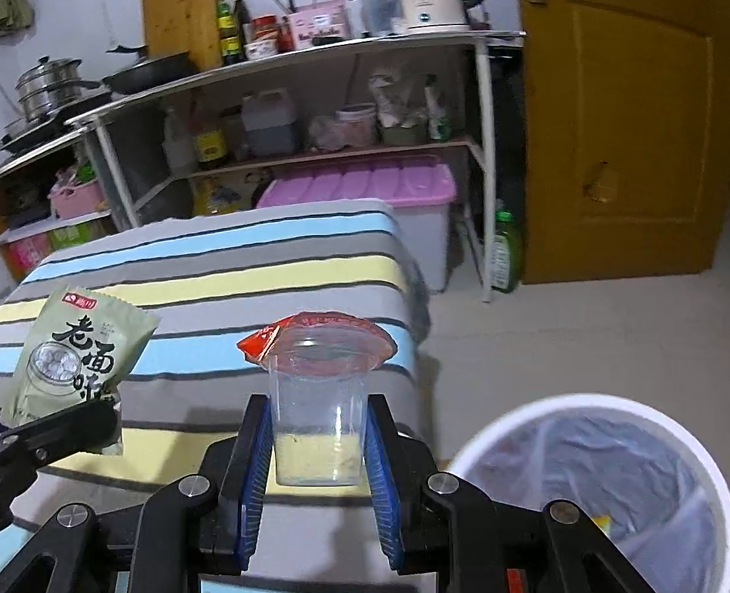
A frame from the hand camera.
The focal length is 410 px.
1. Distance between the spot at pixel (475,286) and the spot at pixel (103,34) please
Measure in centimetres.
162.0
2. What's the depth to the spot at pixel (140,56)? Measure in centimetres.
92.9
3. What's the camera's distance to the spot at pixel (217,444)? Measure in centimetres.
8.9
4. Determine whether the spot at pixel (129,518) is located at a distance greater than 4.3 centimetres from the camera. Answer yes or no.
Yes
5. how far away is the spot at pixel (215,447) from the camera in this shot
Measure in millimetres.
88
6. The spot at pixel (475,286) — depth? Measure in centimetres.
119.7
